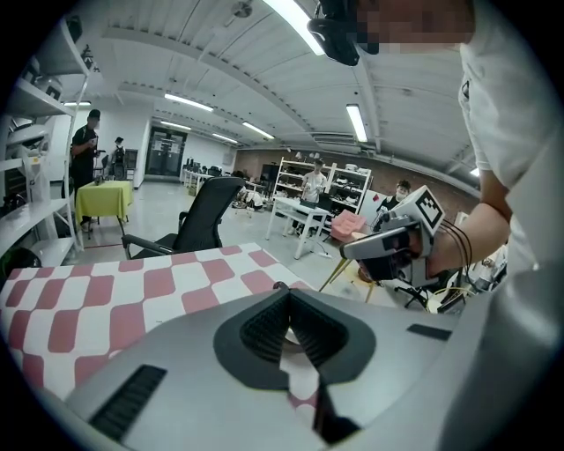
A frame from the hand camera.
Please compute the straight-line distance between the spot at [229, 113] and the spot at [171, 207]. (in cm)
329.3 cm
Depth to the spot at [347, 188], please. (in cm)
333.4 cm
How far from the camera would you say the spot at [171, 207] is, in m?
2.555 m
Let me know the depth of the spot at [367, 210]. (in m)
2.997 m
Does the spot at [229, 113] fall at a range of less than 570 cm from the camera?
yes
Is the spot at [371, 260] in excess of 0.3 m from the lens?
no
